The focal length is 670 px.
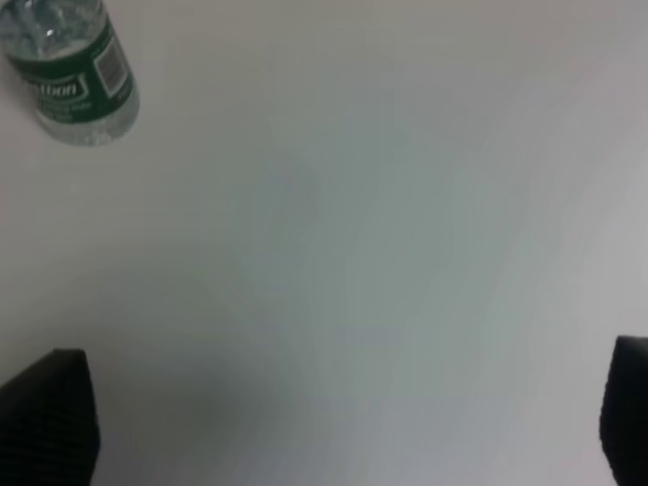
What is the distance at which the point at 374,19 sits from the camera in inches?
18.96

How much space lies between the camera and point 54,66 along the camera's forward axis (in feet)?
1.133

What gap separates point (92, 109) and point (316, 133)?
0.132 meters

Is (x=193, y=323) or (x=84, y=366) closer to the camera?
(x=84, y=366)

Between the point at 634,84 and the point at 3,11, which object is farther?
the point at 634,84

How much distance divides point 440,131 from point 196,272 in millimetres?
180

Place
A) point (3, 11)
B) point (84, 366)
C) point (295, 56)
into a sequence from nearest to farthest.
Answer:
point (84, 366), point (3, 11), point (295, 56)

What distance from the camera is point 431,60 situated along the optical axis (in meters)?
0.463

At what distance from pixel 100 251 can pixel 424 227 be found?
183mm

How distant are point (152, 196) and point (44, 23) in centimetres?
10.6

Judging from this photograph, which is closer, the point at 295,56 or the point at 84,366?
the point at 84,366

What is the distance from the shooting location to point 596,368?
352 millimetres

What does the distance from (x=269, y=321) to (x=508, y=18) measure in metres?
0.294

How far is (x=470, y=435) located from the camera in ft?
1.084

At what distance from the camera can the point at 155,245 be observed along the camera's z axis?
0.376 metres

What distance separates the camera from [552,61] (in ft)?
1.538

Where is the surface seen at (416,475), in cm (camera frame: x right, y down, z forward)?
(4.4, 11.0, 31.9)

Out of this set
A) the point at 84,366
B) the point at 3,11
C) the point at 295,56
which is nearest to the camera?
the point at 84,366

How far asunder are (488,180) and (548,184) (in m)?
0.037

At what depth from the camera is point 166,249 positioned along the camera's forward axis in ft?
1.230

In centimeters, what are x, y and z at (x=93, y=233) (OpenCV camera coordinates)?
(-12.8, -0.6, 37.8)

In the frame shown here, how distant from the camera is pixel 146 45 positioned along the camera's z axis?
0.454 metres

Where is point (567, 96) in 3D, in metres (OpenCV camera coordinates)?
(0.164, -0.099, 0.452)
